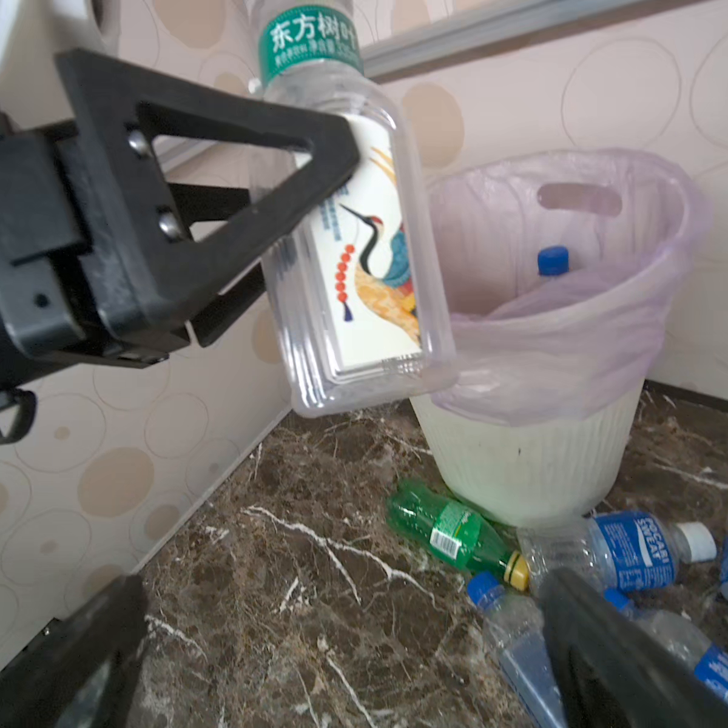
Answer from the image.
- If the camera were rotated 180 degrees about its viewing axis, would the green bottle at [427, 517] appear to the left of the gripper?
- Yes
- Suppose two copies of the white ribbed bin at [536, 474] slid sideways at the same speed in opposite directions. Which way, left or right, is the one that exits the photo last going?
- Left
